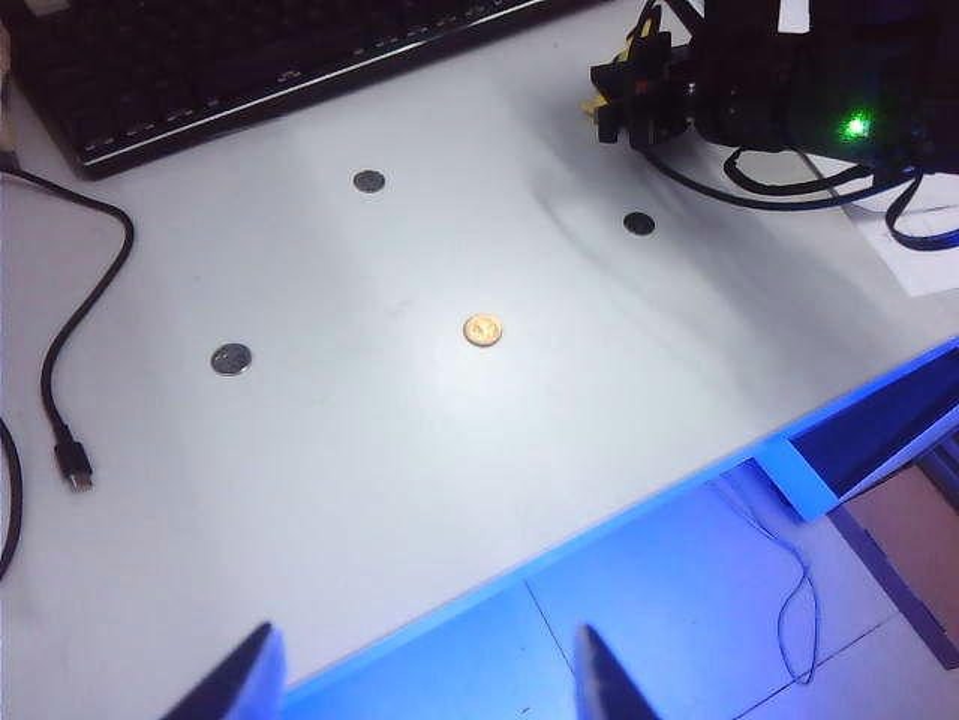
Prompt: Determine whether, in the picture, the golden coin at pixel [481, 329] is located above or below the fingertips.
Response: The golden coin at pixel [481, 329] appears above the fingertips in the picture.

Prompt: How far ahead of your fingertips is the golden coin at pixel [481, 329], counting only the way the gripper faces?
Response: Along the gripper's pointing direction, the golden coin at pixel [481, 329] lies ahead of the fingertips by 255 mm.

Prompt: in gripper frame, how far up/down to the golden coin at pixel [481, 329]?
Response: For the arm to point straight at the golden coin at pixel [481, 329], its up/down shift in the gripper's frame is 78 mm down.

